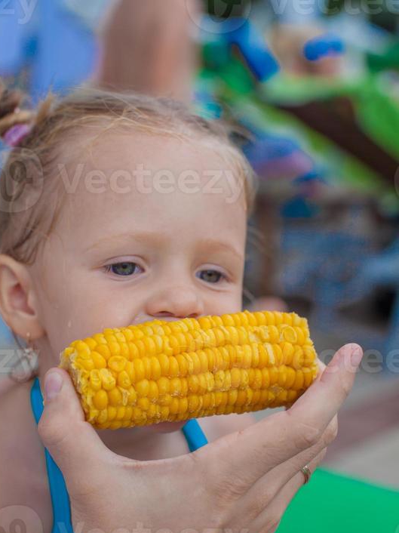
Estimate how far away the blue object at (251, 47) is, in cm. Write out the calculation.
Edges: (236, 27), (273, 77)
Real size ≈ 8.7 cm
Apparent size = √((273 − 236)² + (77 − 27)²) = 62 px
Focal length ≈ 2350 px
Depth = focal length × real size / apparent size = 2350 × 8.7 / 62 = 329.8 cm
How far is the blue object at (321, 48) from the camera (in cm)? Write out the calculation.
Edges: (302, 53), (343, 42)
Real size ≈ 7.0 cm
Apparent size = √((343 − 302)² + (53 − 42)²) = 42 px
Depth = focal length × real size / apparent size = 2350 × 7.0 / 42 = 391.7 cm
